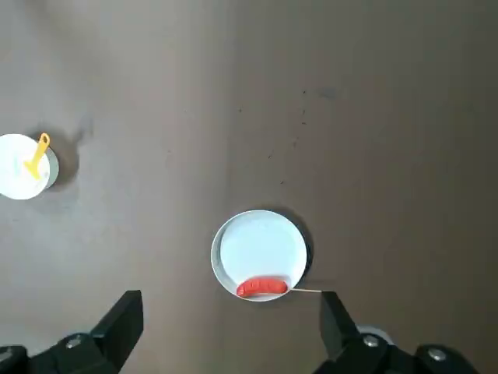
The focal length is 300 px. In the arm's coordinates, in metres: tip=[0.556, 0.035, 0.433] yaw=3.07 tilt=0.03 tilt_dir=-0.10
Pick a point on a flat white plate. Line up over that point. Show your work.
Flat white plate: at (260, 242)
Spot straight below the gripper: (252, 191)
Offset right in the image ≈ 0.013 m
Offset up in the image ≈ -0.101 m
Image right, in the arm's axes = (cos(yaw), sin(yaw)) = (cos(3.07), sin(3.07)) = (-0.997, 0.072)
Image up, in the arm's axes = (-sin(yaw), cos(yaw)) = (-0.072, -0.997)
Move = offset right × image right + offset up × image up = 0.013 × (-0.997, 0.072) + (-0.101) × (-0.072, -0.997) = (-0.006, 0.102) m
Goal = tip + move = (0.556, 0.035) + (-0.006, 0.102) = (0.550, 0.137) m
Length of the move = √((-0.006)² + 0.102²) = 0.102 m
Lined up before moving (within 0.02 m)? 0.102 ≥ 0.02, so no
